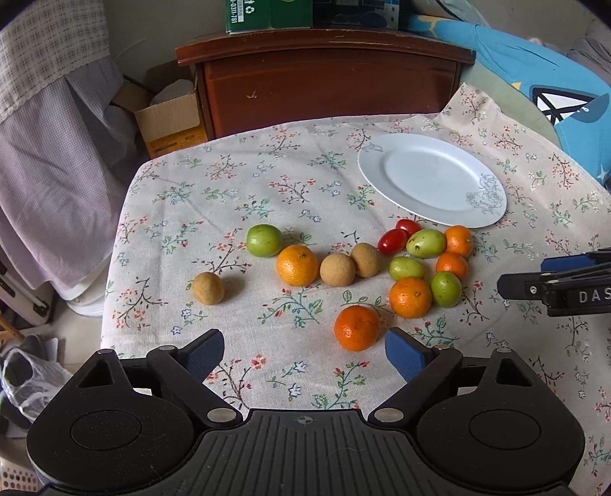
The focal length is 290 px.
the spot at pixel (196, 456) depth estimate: 4.5 centimeters
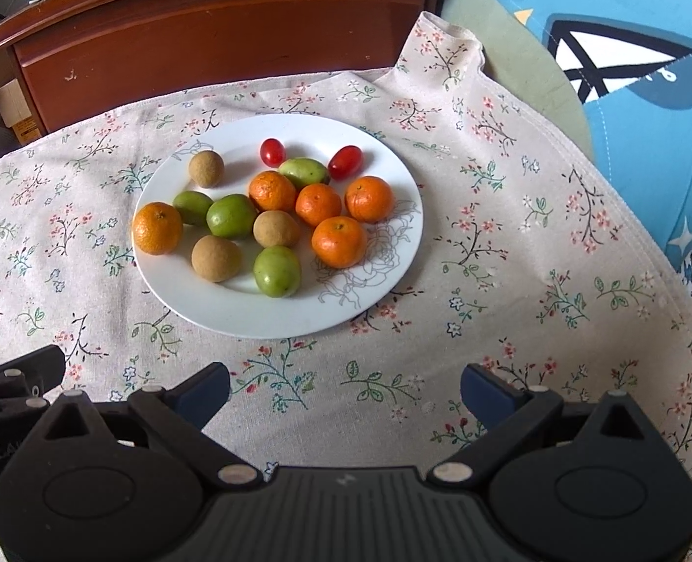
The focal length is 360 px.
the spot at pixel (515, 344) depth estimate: 20.9 centimeters
